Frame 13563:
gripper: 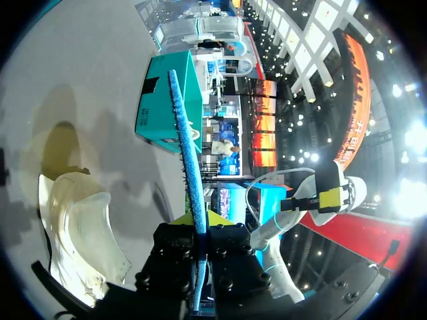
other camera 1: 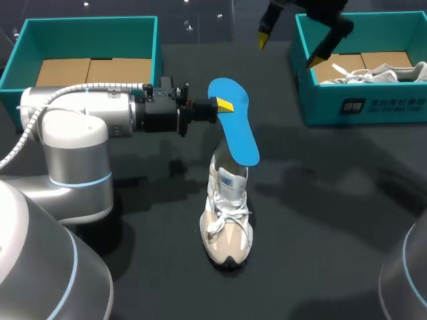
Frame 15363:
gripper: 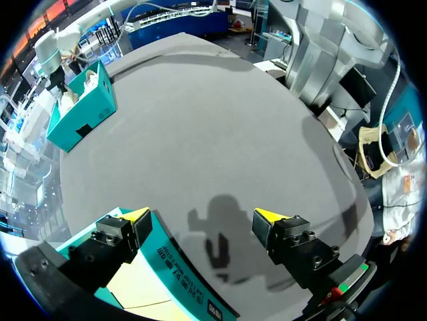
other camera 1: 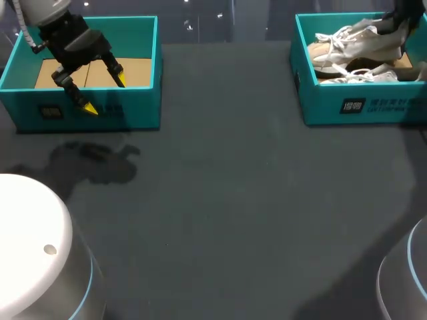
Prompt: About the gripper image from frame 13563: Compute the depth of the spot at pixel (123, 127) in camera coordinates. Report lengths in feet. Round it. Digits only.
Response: 1

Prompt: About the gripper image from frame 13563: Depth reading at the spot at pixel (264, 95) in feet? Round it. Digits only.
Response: 20

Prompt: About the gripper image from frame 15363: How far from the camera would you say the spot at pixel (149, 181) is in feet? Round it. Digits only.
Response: 1

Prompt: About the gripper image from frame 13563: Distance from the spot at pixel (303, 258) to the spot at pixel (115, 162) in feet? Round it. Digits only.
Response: 22

